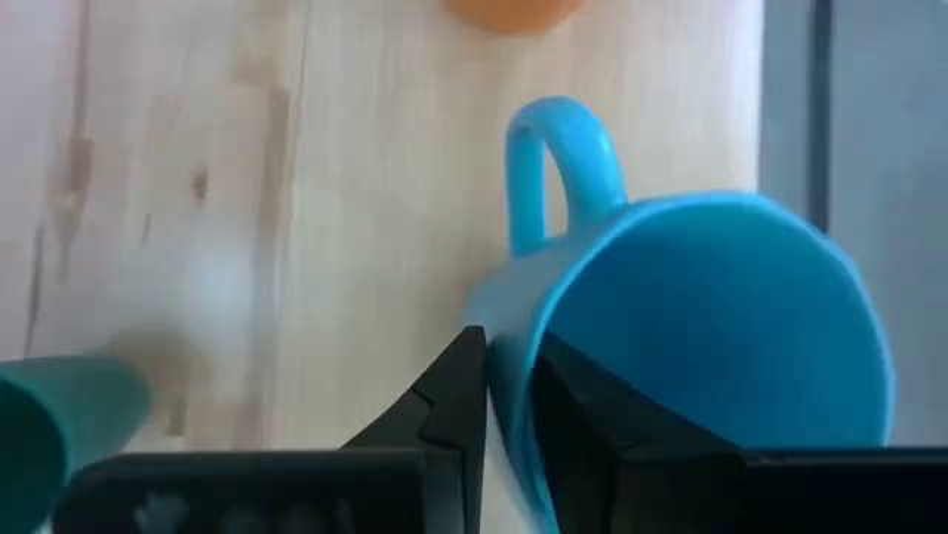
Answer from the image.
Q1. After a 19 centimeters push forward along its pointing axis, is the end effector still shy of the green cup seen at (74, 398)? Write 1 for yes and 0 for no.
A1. 0

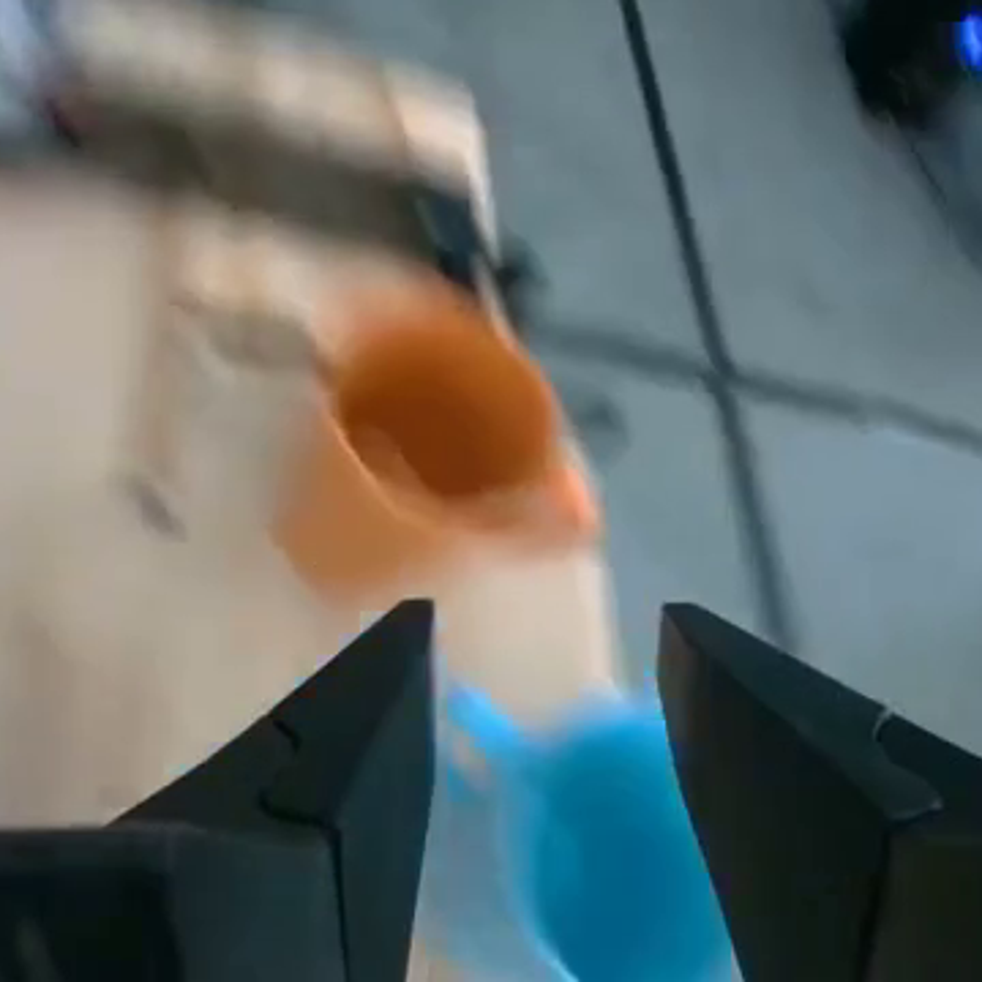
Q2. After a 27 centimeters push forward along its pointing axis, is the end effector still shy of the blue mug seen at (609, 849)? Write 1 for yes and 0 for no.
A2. 0

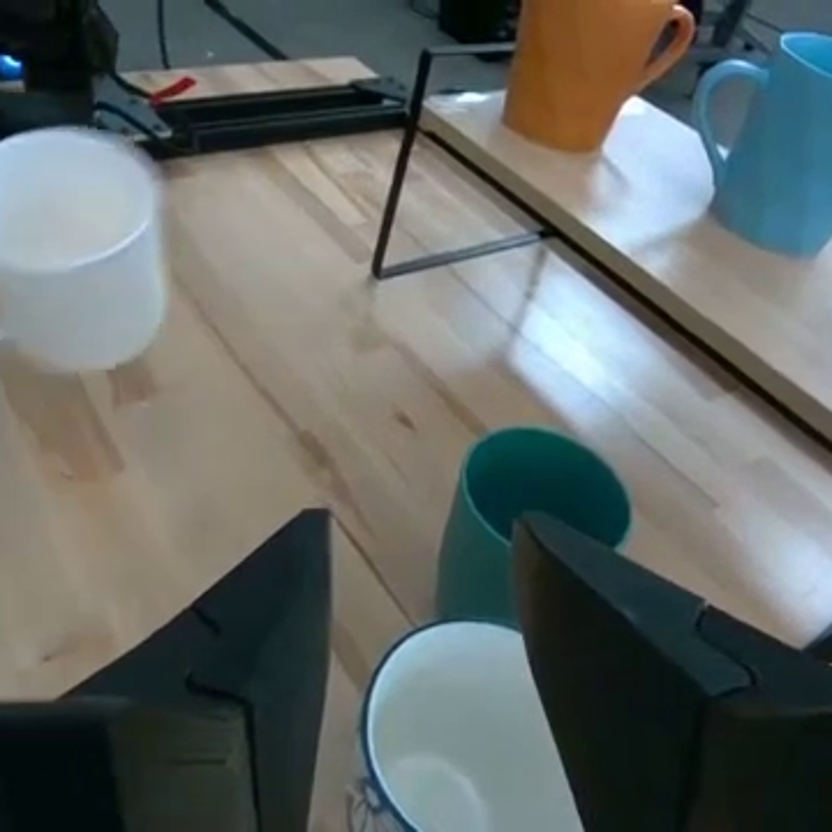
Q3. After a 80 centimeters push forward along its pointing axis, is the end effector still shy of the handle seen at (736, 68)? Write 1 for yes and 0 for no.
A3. 0

